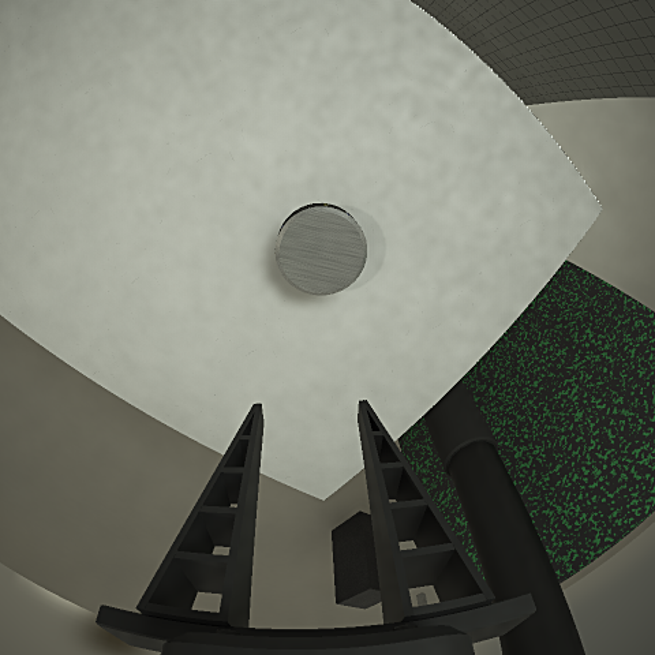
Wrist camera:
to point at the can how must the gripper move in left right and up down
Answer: Go 14 millimetres to the right and 6 millimetres up.
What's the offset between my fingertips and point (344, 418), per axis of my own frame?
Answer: The move is 51 millimetres to the right, 221 millimetres down and 237 millimetres forward.
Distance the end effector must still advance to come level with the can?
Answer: Close to 209 millimetres.
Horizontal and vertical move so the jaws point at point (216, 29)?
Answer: Shift 84 millimetres to the left and 222 millimetres up.
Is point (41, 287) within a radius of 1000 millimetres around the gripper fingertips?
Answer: yep
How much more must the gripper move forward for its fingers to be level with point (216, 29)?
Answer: 252 millimetres forward.
